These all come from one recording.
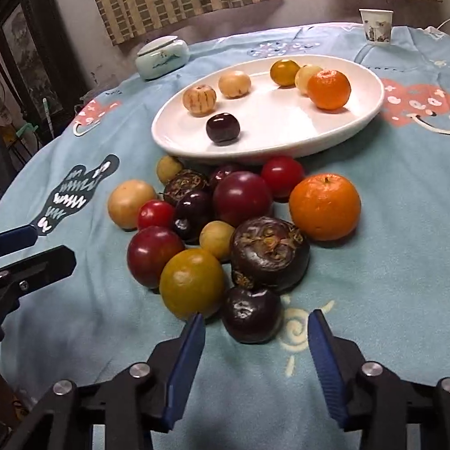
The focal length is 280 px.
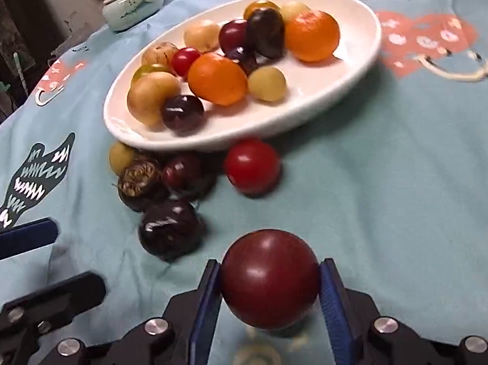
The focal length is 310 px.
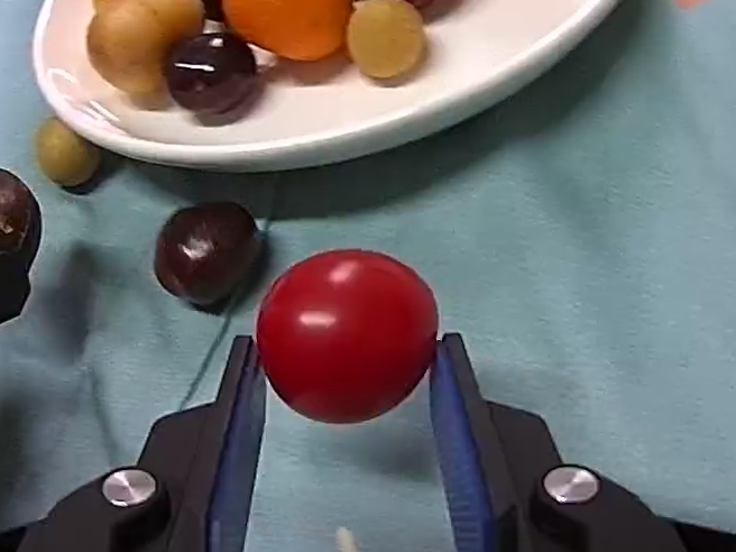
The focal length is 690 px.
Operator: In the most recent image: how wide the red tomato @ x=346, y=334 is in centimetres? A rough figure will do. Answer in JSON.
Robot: {"estimate_cm": 3}
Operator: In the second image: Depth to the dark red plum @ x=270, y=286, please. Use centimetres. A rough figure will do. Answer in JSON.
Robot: {"estimate_cm": 10}
